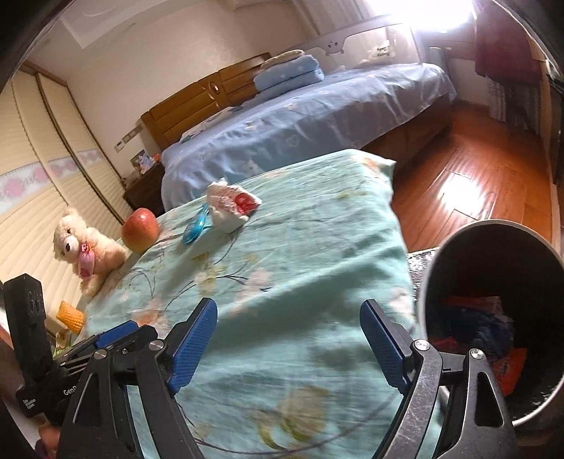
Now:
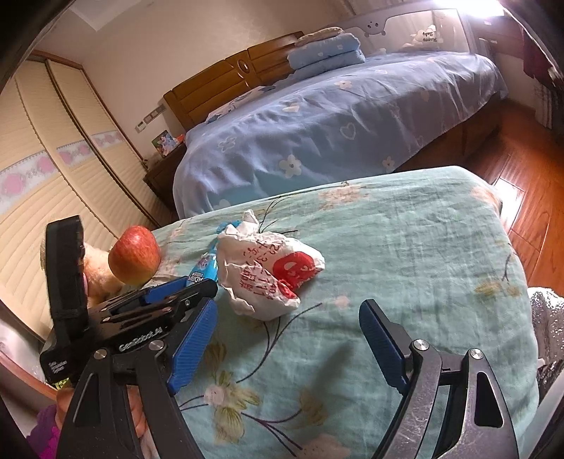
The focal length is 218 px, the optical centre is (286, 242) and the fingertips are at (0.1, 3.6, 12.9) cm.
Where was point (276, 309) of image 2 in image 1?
[235, 222]
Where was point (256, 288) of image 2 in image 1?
[225, 207]
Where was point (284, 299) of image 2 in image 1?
[239, 214]
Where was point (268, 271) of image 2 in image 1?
[231, 199]
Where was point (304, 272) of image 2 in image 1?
[249, 204]
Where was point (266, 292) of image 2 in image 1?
[230, 210]
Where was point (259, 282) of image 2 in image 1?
[227, 204]
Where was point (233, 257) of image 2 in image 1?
[216, 194]
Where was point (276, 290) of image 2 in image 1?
[235, 209]
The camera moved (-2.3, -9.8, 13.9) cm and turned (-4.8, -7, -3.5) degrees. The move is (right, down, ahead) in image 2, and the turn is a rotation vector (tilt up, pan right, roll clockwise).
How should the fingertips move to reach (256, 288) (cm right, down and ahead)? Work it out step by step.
In image 1: (225, 207)
Lens distortion: small
Corrected for the turn = (225, 207) rotated by (4.8, 7, 3.5) degrees = (255, 186)
Shift in y = 186 - 288 = -102 px
Pixels from centre = 186 - 242 = -56 px
Depth = (focal length · move down - pixels from centre · move ahead) / shift = (218 · (-9.8) - (-56) · 13.9) / (-102) = (-2136.4 - (-778.4)) / (-102) = -1358 / (-102) = 13.3 cm
Right of the camera = (x - centre x) · depth / focal length = (256 - 286) · 13.3 / 218 = -1.8 cm
Down from the camera = (y - centre y) · depth / focal length = (288 - 242) · 13.3 / 218 = 2.8 cm
From the fingertips = (right, down, depth) - fingertips = (-1.8, 2.8, 13.3) - (0.1, 3.6, 12.9) = (-1.9, -0.8, 0.4) cm
Between the fingers? maybe
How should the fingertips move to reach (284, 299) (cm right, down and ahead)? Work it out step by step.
In image 1: (239, 214)
Lens distortion: small
Corrected for the turn = (239, 214) rotated by (4.8, 7, 3.5) degrees = (268, 194)
Shift in y = 194 - 299 = -105 px
Pixels from centre = 194 - 242 = -48 px
Depth = (focal length · move down - pixels from centre · move ahead) / shift = (218 · (-9.8) - (-48) · 13.9) / (-105) = (-2136.4 - (-667.2)) / (-105) = -1469.2 / (-105) = 14.0 cm
Right of the camera = (x - centre x) · depth / focal length = (284 - 286) · 14.0 / 218 = -0.1 cm
Down from the camera = (y - centre y) · depth / focal length = (299 - 242) · 14.0 / 218 = 3.7 cm
From the fingertips = (right, down, depth) - fingertips = (-0.1, 3.7, 14.0) - (0.1, 3.6, 12.9) = (-0.2, 0.1, 1.1) cm
Between the fingers? maybe
